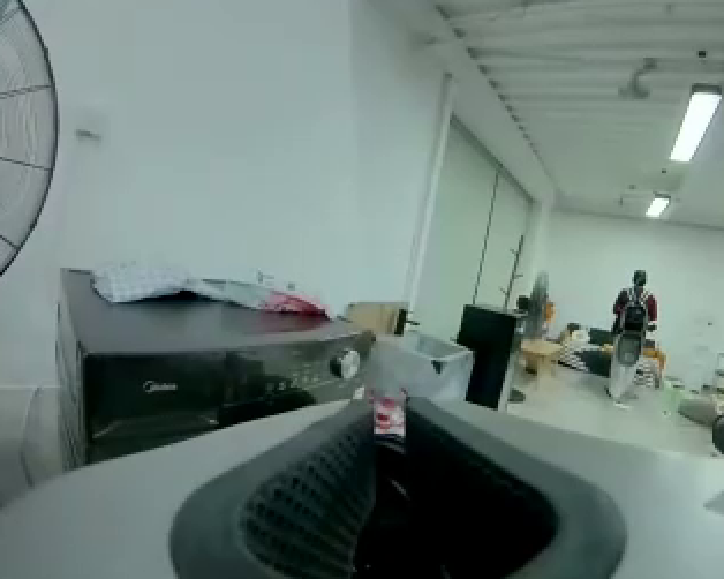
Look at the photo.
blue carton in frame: Nope.
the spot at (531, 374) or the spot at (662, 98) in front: The spot at (662, 98).
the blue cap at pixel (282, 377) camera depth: No blue cap in view.
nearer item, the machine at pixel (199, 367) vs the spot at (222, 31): The machine at pixel (199, 367).
